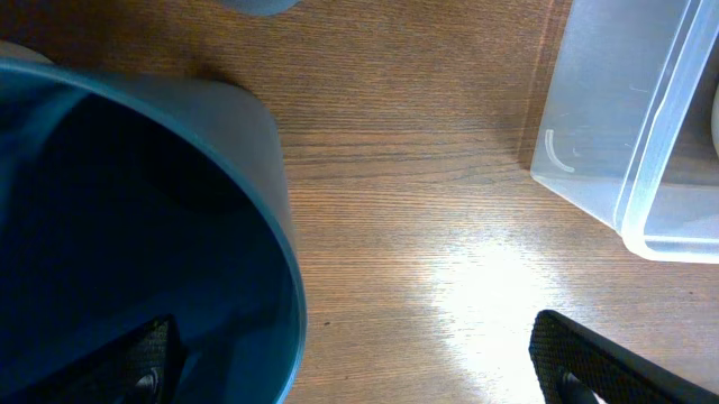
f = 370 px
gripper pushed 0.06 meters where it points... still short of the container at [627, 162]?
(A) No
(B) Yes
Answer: B
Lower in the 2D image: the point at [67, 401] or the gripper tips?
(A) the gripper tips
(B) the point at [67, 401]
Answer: B
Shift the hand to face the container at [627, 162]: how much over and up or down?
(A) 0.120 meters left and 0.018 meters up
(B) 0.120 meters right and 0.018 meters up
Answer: B
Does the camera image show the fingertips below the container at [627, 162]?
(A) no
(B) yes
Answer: B
